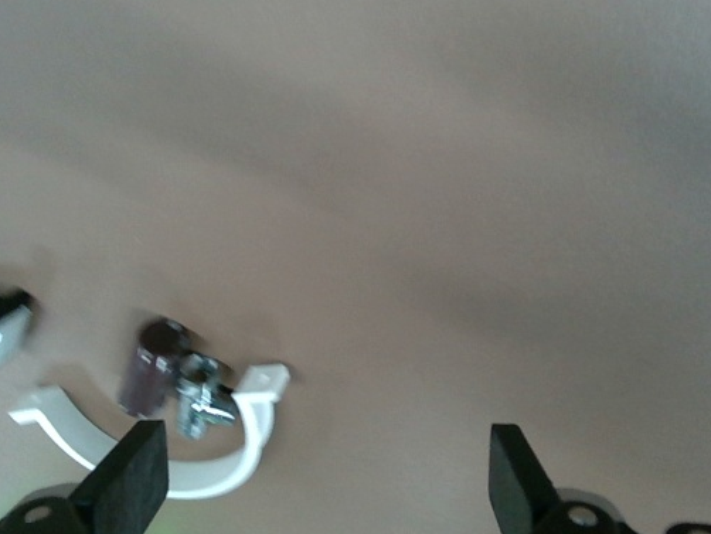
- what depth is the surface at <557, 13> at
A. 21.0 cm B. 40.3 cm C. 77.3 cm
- A
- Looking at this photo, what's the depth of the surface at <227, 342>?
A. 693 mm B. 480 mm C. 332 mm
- C
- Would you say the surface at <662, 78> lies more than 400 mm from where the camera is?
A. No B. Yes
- A
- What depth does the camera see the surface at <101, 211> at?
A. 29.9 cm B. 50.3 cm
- A
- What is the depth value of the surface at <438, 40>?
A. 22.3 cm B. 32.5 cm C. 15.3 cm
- A
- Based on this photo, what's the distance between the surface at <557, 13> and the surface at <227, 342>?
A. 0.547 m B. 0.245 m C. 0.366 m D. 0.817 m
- B
